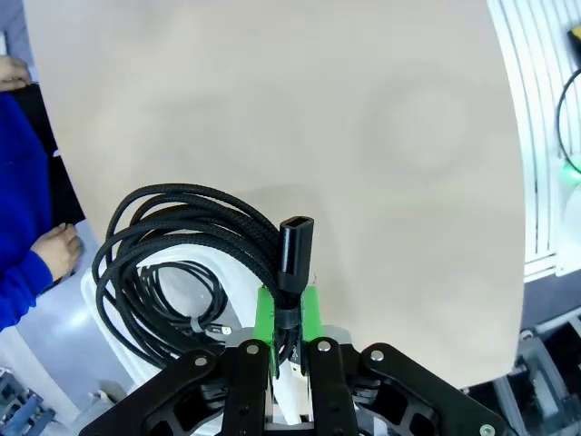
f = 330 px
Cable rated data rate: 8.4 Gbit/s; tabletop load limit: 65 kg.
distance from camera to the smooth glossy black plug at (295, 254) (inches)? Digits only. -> 5
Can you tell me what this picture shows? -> A gripper with green fingertips holds a coiled black cable by its connector end beside a plain beige tabletop, with a person in blue sleeves at the left edge.
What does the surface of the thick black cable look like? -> It has a braided, woven-looking texture.
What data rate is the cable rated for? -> 8.4 Gbit/s
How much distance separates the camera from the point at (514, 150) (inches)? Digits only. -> 12
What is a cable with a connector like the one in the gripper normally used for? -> Connecting electronic devices
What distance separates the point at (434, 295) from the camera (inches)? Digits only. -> 16
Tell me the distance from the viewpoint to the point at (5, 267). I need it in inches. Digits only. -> 17
